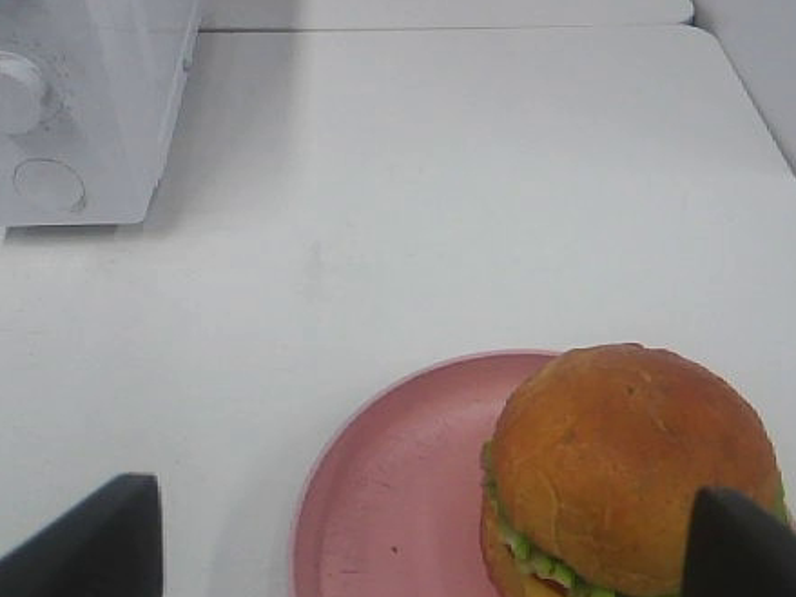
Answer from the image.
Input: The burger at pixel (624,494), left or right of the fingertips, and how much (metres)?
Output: Right 0.066m.
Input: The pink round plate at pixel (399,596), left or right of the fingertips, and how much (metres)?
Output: Left 0.010m.
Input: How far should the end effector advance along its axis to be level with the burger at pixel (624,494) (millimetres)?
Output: 157mm.
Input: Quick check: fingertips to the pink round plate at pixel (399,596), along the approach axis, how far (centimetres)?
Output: 20.2cm.
